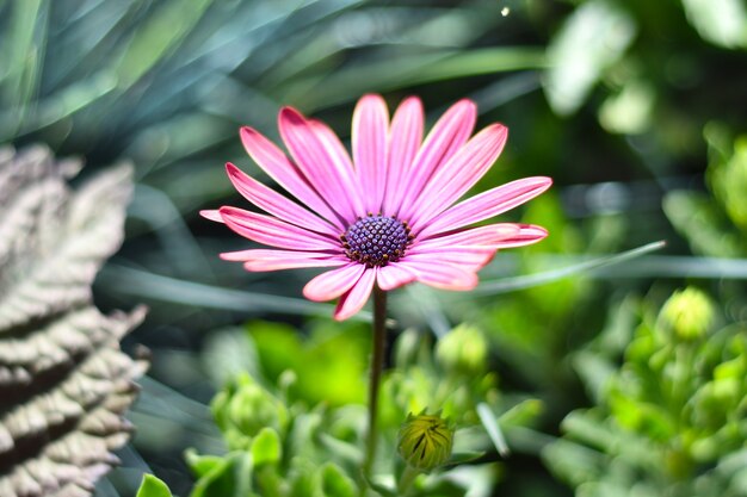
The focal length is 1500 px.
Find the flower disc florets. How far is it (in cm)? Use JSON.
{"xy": [376, 240], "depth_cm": 26.2}
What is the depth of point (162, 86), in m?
0.382
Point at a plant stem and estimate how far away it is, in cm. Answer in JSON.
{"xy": [375, 374], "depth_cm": 24.9}
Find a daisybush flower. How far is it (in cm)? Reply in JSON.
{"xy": [378, 203], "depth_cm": 27.4}
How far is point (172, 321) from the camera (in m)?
0.372
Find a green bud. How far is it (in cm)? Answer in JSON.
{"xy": [247, 411], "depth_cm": 26.9}
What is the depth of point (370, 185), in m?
0.273
